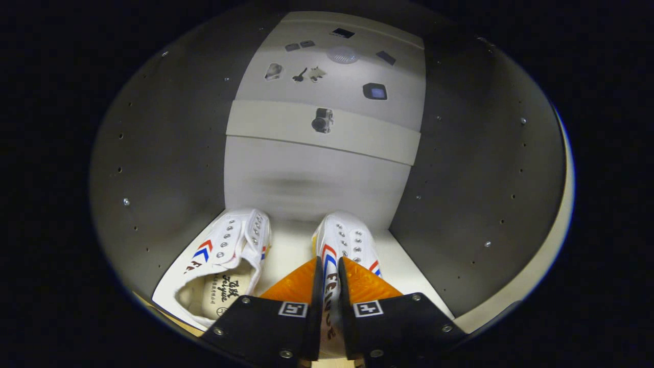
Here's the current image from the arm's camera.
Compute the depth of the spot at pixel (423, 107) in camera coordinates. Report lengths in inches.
about 10 in
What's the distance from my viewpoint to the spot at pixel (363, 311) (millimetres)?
about 60 mm
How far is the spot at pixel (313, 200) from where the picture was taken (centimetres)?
about 29 cm
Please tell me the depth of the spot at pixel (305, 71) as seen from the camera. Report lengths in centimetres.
about 21 cm
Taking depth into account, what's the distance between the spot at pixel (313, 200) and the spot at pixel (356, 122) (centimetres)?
about 17 cm
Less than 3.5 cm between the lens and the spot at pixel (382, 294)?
no
